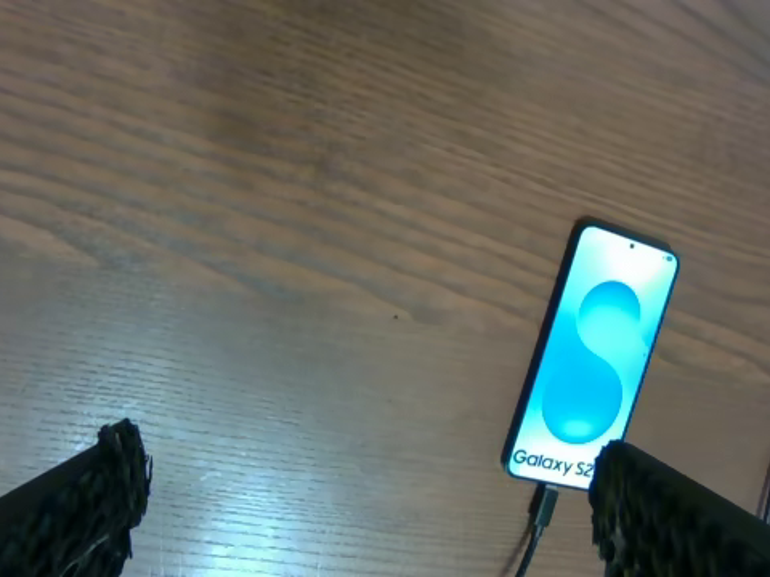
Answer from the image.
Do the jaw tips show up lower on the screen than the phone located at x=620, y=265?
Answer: yes
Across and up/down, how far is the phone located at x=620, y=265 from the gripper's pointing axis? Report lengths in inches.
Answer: 5.9 to the right; 2.0 down
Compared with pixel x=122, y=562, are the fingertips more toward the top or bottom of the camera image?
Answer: top
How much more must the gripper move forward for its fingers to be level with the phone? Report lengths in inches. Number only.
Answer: 8.4
